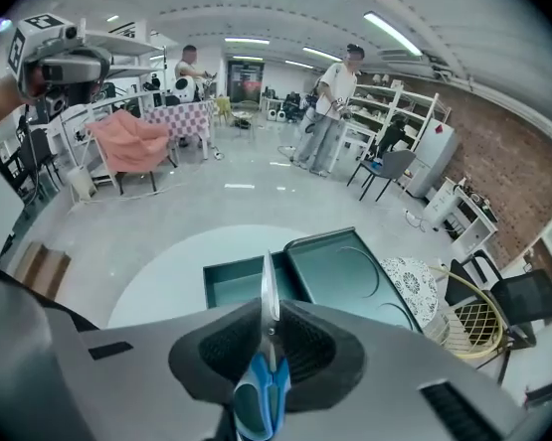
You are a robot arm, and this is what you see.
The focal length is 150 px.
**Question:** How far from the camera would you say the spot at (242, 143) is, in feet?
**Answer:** approximately 9.3 feet

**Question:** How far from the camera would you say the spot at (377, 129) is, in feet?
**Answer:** approximately 11.4 feet

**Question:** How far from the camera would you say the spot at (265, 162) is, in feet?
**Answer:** approximately 7.5 feet

